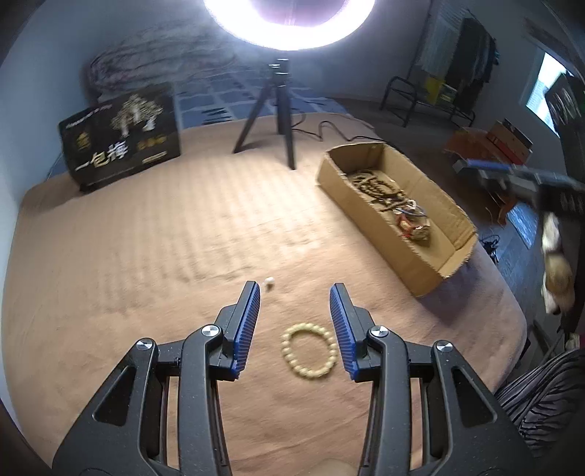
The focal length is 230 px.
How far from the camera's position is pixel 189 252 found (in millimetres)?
266

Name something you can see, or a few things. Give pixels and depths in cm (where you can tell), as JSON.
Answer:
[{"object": "tiny white bead", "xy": [270, 282], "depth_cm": 25.7}, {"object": "tan blanket", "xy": [146, 238], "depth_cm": 26.6}, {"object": "black tripod", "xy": [282, 105], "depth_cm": 34.9}, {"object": "black printed box", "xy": [121, 136], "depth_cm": 28.5}, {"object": "open cardboard box", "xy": [439, 269]}, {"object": "pale cream bead bracelet", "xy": [308, 350]}]

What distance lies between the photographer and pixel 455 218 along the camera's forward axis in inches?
12.77

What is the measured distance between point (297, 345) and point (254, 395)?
2.82 inches

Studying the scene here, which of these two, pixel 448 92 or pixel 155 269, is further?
pixel 448 92

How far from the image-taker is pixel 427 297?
0.273 meters

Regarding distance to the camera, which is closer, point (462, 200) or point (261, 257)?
point (261, 257)

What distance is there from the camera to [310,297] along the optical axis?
25.4 centimetres

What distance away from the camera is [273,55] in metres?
1.205

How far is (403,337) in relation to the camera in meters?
0.233

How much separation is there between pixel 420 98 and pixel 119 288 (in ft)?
7.466

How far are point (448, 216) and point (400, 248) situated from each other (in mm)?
171

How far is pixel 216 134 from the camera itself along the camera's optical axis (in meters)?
0.451

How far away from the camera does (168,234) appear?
0.277 m

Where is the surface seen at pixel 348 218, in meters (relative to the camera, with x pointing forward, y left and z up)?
(0.342, -0.085, 0.019)

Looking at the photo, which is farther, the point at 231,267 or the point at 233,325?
the point at 231,267

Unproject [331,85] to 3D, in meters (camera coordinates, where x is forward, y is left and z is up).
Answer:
(1.617, -0.324, 1.236)

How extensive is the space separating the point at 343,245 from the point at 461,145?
1.602 m
